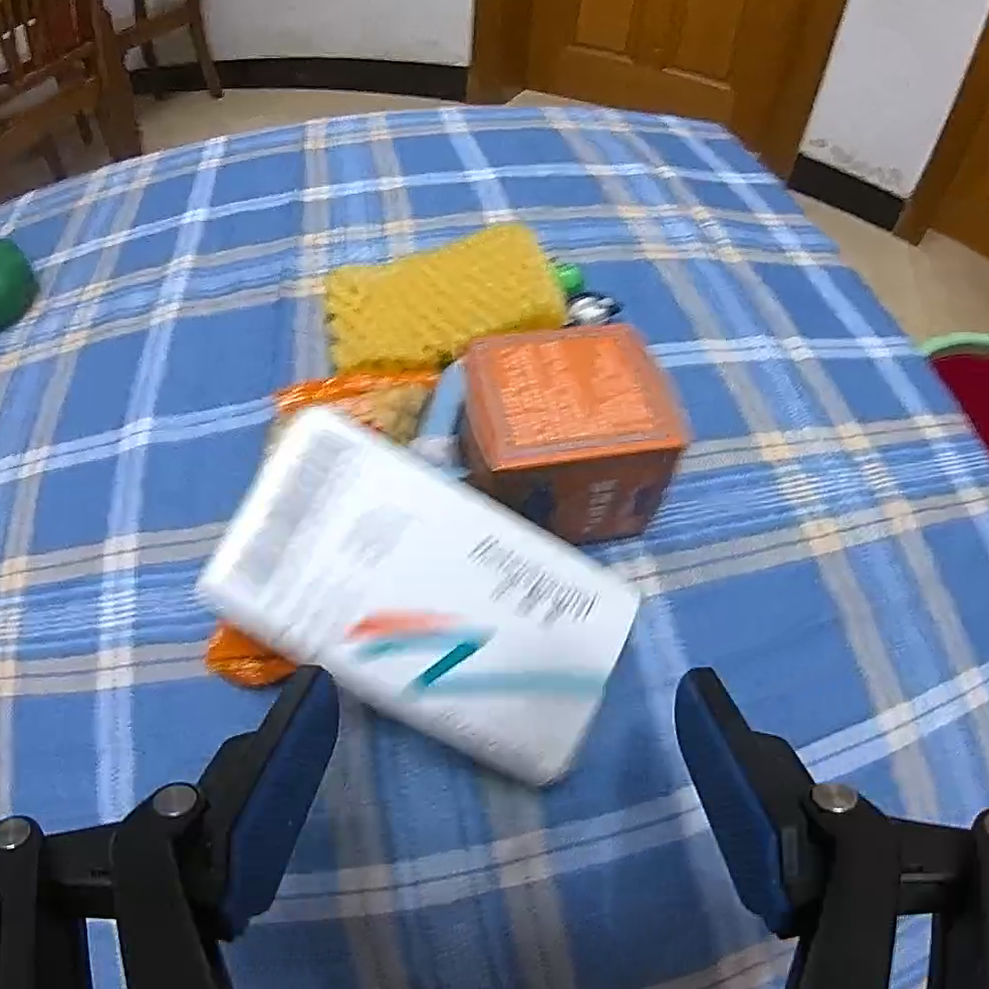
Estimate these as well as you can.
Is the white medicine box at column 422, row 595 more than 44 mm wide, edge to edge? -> Yes.
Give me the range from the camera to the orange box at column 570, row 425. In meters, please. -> 0.145 m.
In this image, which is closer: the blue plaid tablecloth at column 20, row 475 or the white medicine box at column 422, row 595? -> The white medicine box.
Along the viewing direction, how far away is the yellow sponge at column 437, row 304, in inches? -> 7.9 in.
